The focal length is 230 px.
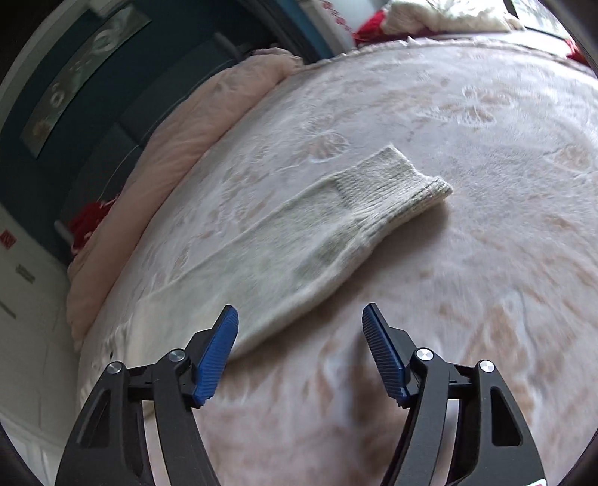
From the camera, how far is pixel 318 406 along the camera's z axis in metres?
0.109

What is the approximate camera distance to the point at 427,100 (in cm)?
20.6

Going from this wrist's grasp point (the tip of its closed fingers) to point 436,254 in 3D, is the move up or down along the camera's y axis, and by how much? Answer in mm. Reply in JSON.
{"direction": "up", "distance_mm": 34}

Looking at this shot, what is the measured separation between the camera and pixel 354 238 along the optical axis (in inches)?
5.80

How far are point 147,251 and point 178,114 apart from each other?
78.7 centimetres

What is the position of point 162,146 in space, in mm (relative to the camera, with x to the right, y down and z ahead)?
(-599, -450, 795)

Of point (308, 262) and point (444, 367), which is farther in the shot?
point (308, 262)

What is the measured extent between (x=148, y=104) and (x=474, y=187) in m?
1.793

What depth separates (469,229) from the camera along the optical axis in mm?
113

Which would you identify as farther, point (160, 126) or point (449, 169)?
point (160, 126)

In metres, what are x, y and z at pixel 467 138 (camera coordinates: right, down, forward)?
(0.146, -0.099, 0.146)

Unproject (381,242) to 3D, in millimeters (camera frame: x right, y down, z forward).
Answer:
(55, -6, 150)

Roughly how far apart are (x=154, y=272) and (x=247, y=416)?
38.5cm

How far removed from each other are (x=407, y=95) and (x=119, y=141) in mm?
1739

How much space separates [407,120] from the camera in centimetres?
20.5

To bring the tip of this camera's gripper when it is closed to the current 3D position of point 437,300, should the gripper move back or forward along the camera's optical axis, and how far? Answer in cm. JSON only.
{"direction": "back", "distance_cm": 2.4}

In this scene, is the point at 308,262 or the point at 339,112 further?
the point at 339,112

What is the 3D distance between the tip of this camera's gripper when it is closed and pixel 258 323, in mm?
48

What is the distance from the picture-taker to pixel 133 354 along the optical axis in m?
0.220

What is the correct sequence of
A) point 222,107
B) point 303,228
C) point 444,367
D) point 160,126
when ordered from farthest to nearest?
1. point 160,126
2. point 222,107
3. point 303,228
4. point 444,367

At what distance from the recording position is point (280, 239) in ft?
0.691

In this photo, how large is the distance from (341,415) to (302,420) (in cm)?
2.5

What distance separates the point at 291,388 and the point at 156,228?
662 mm

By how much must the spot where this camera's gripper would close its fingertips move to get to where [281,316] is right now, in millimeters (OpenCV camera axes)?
(-14, 7, 22)

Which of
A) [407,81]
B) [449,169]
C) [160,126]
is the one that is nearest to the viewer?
[449,169]

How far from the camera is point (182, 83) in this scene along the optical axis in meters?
1.120

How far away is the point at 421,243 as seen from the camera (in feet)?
0.425
